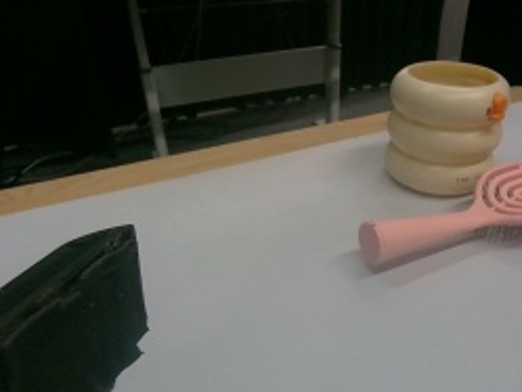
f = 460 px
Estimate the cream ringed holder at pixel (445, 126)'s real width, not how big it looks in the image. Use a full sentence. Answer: The real-world width of the cream ringed holder at pixel (445, 126) is close to 9.7 cm.
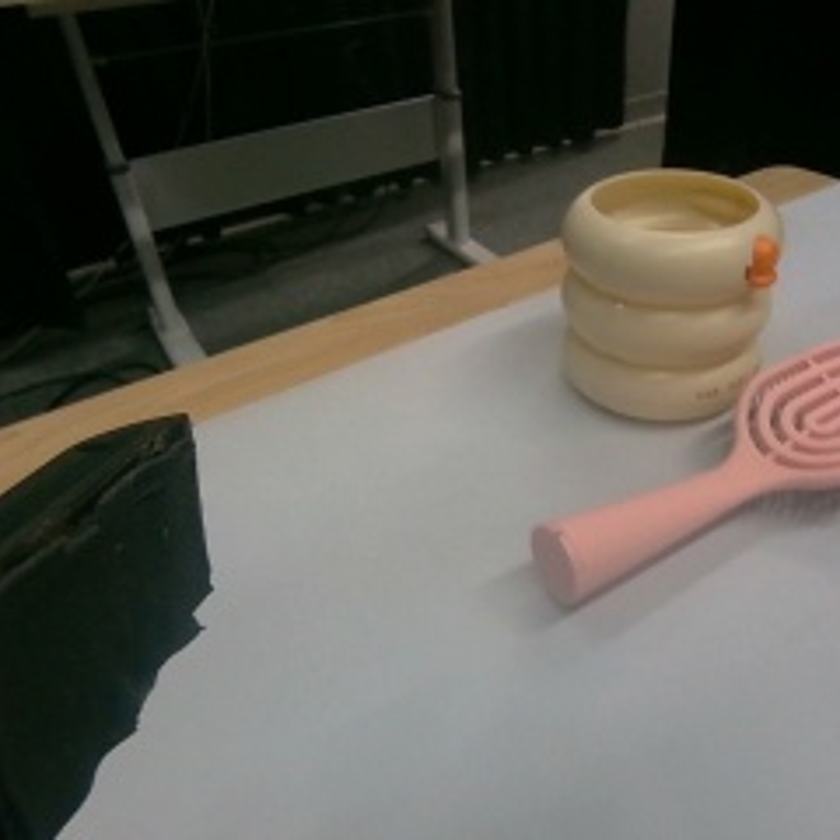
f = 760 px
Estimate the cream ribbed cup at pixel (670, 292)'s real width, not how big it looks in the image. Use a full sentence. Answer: The real-world width of the cream ribbed cup at pixel (670, 292) is close to 9.8 cm.
